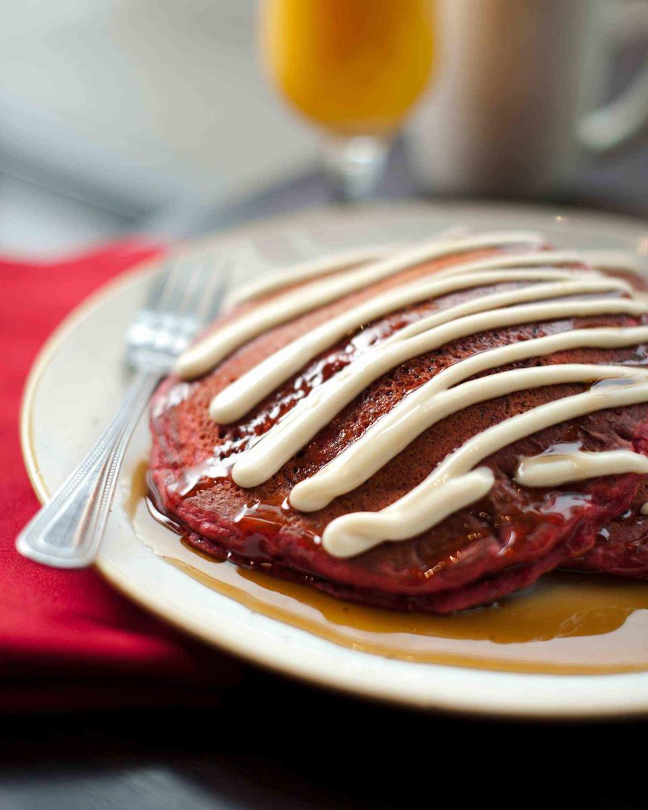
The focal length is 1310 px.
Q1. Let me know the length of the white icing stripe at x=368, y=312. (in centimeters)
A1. 13.3

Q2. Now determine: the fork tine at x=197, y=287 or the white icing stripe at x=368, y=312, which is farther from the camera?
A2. fork tine

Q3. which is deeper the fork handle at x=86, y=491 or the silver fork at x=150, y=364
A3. silver fork

